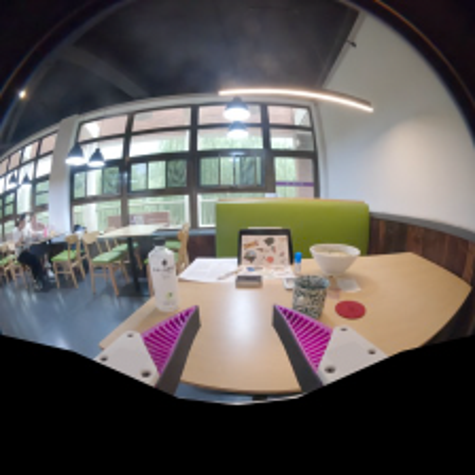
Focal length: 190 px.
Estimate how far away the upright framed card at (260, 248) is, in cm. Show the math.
True span ≈ 24.7 cm
Endpoints: (238, 248), (291, 248)
Span in the image = 291 - 238 = 53 px
Distance from the camera = focal length * true span / span in the image = 190 * 24.7 / 53 = 88.5 cm
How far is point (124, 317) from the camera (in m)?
1.52
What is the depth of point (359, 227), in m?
1.34
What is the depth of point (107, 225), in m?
2.86
